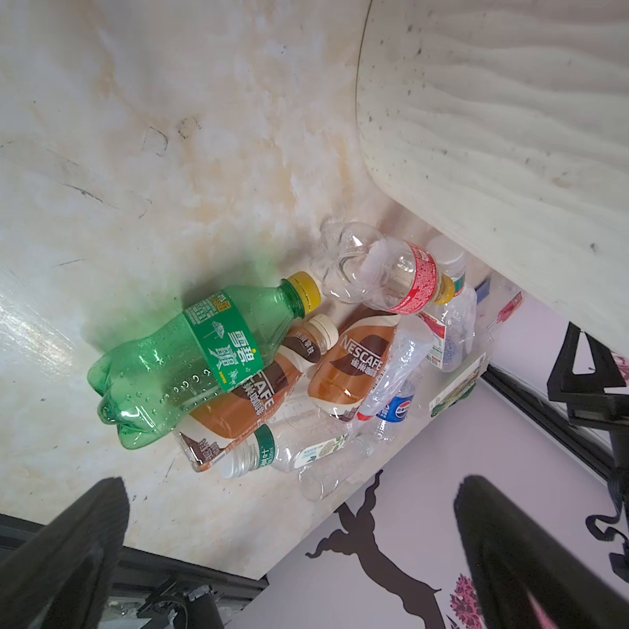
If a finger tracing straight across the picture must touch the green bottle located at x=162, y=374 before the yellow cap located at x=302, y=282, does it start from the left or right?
Left

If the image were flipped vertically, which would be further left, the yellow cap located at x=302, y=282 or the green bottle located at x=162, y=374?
The green bottle

